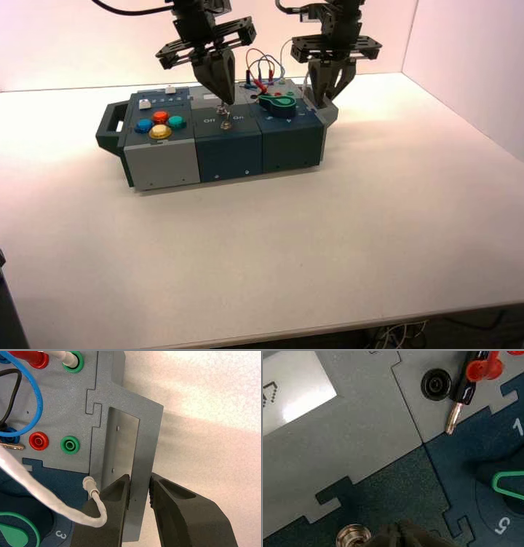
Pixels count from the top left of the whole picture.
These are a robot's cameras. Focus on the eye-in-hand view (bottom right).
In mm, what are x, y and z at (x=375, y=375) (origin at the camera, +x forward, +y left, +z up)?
(145, 8, 30)

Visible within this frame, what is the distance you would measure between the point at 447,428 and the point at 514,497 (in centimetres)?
4.8

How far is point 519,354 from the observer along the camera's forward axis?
0.544 ft

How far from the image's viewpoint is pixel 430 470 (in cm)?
16.4

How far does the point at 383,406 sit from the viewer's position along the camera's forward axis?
0.149 meters

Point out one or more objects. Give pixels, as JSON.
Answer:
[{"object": "top switch", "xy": [353, 540]}]

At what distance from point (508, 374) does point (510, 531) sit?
86 millimetres

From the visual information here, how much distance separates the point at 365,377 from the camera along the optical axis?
14.3 centimetres

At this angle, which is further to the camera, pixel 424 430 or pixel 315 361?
pixel 424 430

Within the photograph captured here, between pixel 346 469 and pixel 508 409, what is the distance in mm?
86

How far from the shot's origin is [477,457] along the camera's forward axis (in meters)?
0.172

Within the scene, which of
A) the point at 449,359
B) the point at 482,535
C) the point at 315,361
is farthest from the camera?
the point at 482,535

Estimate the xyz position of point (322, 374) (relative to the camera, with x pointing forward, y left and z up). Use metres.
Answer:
(0.137, 0.028, 0.029)

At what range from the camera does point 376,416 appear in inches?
5.84

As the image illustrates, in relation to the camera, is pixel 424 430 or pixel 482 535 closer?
pixel 424 430

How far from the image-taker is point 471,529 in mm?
181

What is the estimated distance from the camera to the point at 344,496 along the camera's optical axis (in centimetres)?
15.0
